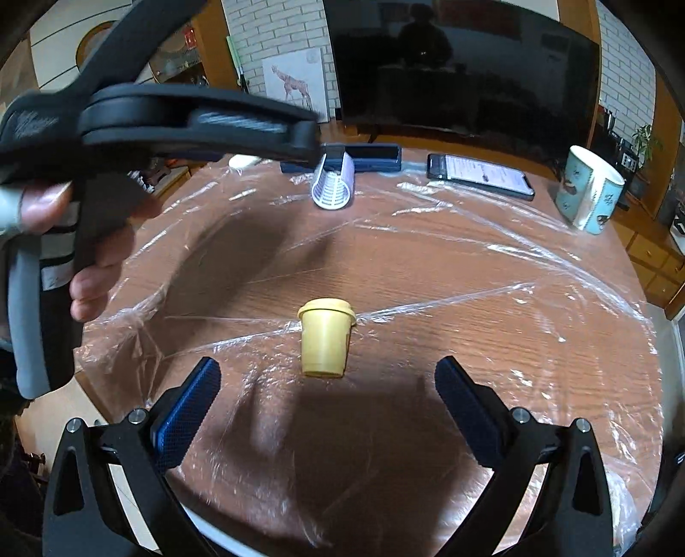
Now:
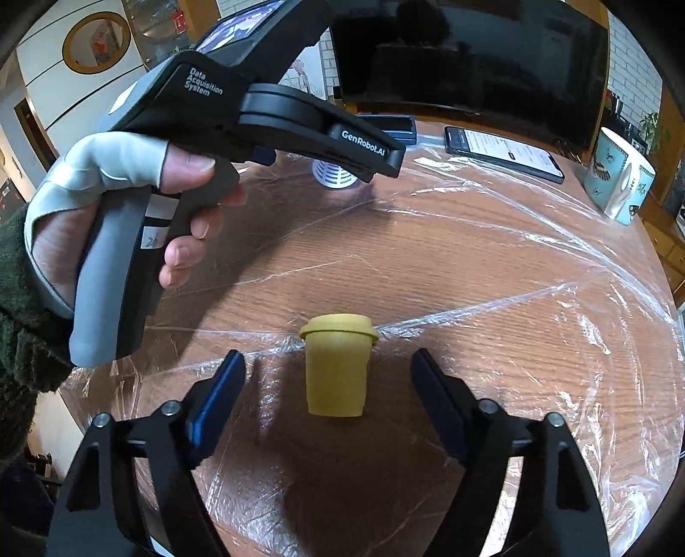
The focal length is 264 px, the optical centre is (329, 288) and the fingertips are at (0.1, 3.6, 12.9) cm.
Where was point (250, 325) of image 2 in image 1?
[258, 313]
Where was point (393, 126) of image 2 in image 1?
[380, 154]
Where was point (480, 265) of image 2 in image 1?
[444, 270]
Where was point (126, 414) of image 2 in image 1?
[146, 391]
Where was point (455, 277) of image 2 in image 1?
[421, 278]
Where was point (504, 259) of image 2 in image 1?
[465, 264]
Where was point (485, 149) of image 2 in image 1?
[461, 174]
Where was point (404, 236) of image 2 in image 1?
[382, 247]
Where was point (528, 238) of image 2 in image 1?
[490, 248]
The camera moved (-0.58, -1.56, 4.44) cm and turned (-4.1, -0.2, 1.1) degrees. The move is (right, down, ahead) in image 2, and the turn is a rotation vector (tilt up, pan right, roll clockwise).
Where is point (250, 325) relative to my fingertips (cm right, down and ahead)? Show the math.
Same point in image 1: (258, 313)
Lens distortion: small
Corrected for the turn = (258, 313) rotated by (4.1, 0.2, -1.1) degrees = (260, 295)
Parallax in y = 295 - 325 = -30 px
Pixels from centre = 295 - 288 = 7 px
Depth = (focal length · move down - pixels from centre · move ahead) / parallax = (264 · (-1.56) - 7 · 4.44) / (-30) = (-411.84 - 31.08) / (-30) = -442.92 / (-30) = 14.8 cm
Right of the camera ≈ -4.6 cm
Down from the camera ≈ 2.1 cm
Offset = (right, down, depth) - fingertips = (-4.6, 2.1, 14.8) - (0.1, 3.6, 12.9) = (-4.7, -1.5, 1.9) cm
Between the fingers? no
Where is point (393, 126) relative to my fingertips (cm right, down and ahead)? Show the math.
Same point in image 1: (380, 154)
Lens distortion: too large to triangulate
Depth ≈ 23.7 cm
Right of the camera ≈ 6.8 cm
Down from the camera ≈ -17.3 cm
Offset = (right, down, depth) - fingertips = (6.8, -17.3, 23.7) - (0.1, 3.6, 12.9) = (6.7, -20.9, 10.8) cm
Between the fingers? no
